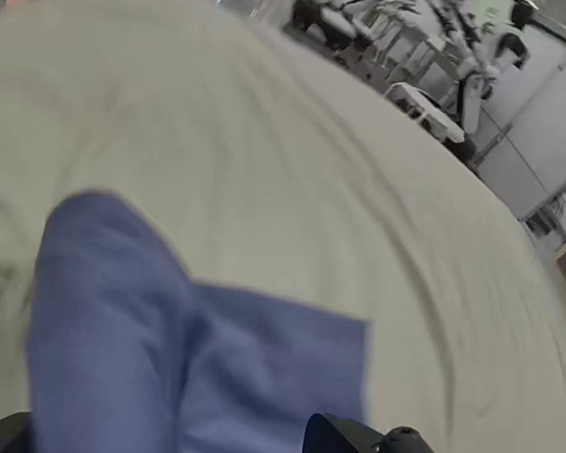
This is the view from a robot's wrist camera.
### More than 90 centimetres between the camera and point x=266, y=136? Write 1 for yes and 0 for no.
0

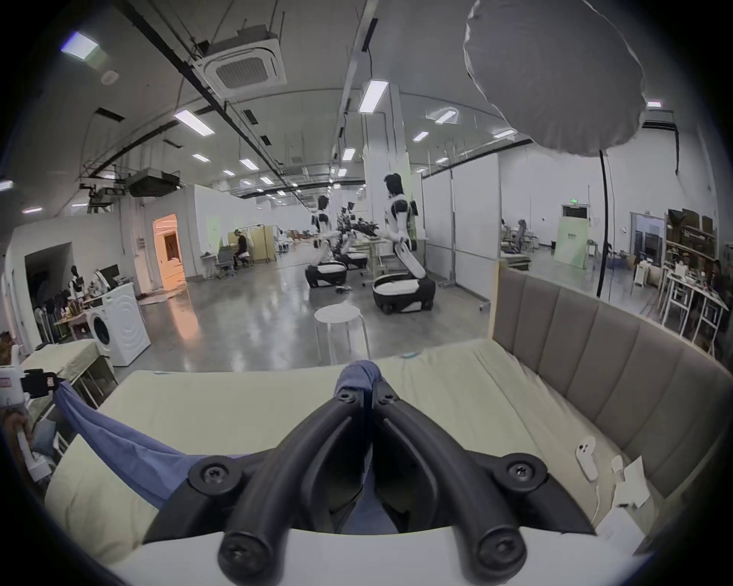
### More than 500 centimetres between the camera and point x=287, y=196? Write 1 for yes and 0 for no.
1

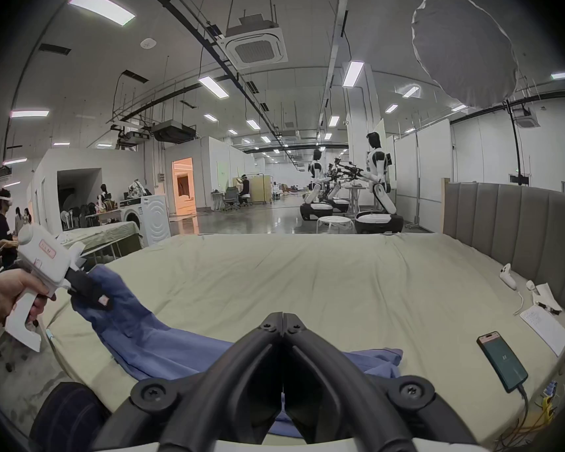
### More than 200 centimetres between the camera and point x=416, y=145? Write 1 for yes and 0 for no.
1

